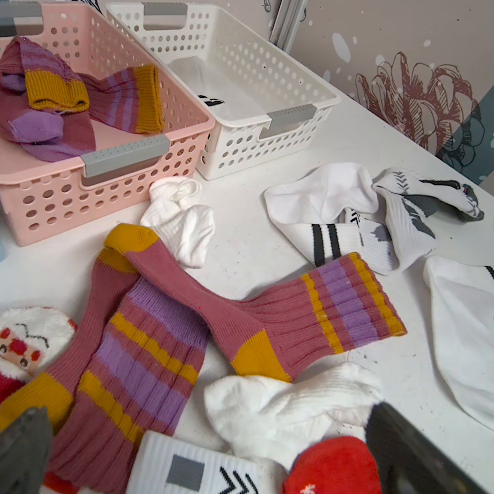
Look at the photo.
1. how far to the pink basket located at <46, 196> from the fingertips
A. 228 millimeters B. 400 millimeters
A. 228 millimeters
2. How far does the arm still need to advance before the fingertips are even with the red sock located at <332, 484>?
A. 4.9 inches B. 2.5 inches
B. 2.5 inches
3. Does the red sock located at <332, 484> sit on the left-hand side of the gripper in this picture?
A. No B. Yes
A. No
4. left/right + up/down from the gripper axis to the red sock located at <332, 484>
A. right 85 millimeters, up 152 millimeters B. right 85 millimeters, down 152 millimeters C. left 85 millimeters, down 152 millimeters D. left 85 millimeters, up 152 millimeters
B. right 85 millimeters, down 152 millimeters
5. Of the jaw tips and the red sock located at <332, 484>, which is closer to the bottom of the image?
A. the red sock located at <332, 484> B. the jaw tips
A. the red sock located at <332, 484>
